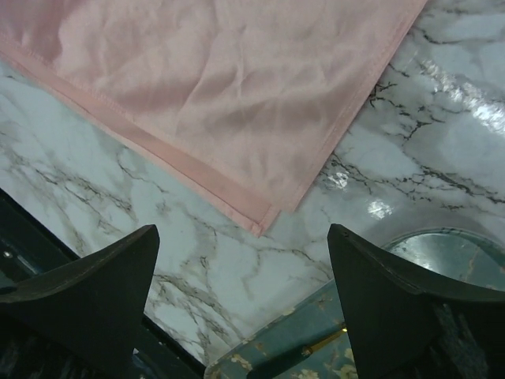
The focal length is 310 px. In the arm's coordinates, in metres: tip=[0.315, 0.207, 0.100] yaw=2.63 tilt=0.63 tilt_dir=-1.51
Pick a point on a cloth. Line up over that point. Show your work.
Cloth: pixel (239, 94)
Spot straight below the gripper: (289, 180)
Offset right in the picture ≈ -0.036 m
Offset up in the picture ≈ 0.059 m
Picture right, in the arm's axes = (cos(yaw), sin(yaw)) = (cos(2.63), sin(2.63)) = (-0.872, 0.490)
Picture up, in the arm's axes = (-sin(yaw), cos(yaw)) = (-0.490, -0.872)
Move = offset right * picture right + offset up * picture up = -0.036 * (-0.872, 0.490) + 0.059 * (-0.490, -0.872) = (0.002, -0.069) m
Target = tip + move = (0.315, 0.207) + (0.002, -0.069) = (0.317, 0.138) m
Length of the move = sqrt(0.002^2 + (-0.069)^2) = 0.069 m
Lined up before moving (within 0.02 m)? 0.069 >= 0.02, so no
